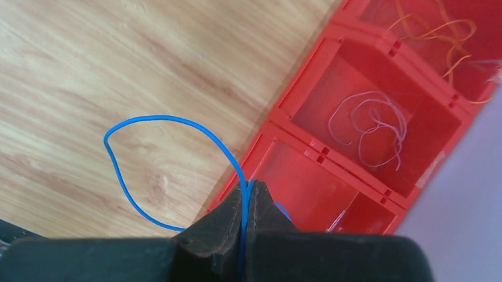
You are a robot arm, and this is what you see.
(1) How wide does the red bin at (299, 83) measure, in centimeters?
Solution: Around 12.0 centimeters.
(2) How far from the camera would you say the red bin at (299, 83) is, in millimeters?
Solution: Around 307 millimeters.
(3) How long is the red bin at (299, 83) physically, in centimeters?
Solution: Around 18.3 centimeters.
